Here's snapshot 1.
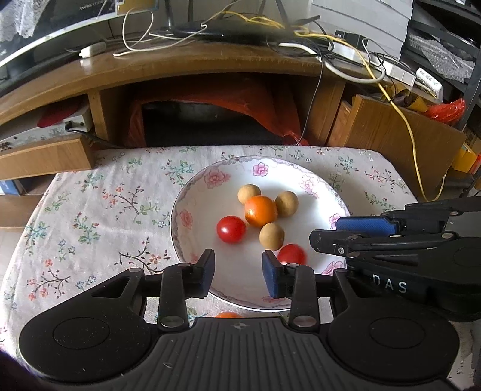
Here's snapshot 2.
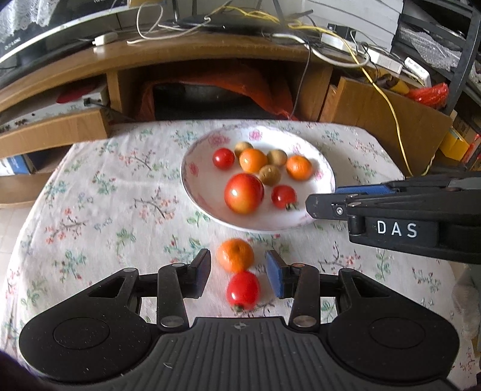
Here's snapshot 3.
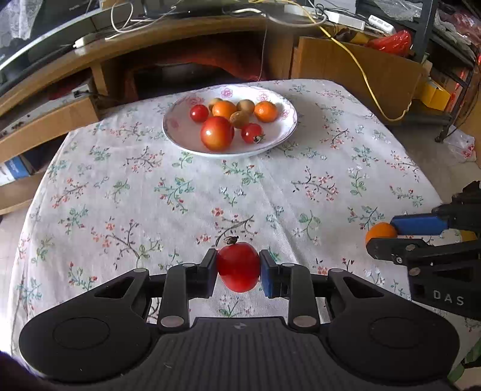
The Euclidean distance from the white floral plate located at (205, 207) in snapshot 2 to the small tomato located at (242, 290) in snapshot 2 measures 8.9 cm.
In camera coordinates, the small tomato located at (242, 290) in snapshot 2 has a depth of 18.0 cm.
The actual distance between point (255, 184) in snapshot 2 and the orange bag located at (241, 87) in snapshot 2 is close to 26.7 cm.
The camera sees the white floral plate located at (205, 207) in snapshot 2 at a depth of 22.4 cm.
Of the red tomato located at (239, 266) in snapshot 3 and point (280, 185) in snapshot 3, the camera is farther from point (280, 185) in snapshot 3.
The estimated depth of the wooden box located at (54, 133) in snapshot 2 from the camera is 29.0 cm.
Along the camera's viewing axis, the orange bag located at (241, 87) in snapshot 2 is 39.9 cm out.
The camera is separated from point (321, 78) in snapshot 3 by 43.3 cm.
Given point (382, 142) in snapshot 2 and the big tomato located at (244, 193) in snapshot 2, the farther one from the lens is point (382, 142) in snapshot 2.
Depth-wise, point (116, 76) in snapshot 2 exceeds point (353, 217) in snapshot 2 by 18.4 cm.
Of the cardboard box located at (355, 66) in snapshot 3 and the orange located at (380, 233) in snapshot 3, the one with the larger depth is the cardboard box.
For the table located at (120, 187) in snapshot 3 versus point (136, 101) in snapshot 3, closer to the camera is the table located at (120, 187) in snapshot 3.
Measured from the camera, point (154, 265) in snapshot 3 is 19.9 cm away.
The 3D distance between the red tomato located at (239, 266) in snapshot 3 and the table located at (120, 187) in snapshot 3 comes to 19.8 cm.
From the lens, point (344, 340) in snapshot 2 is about 5.0 cm away.
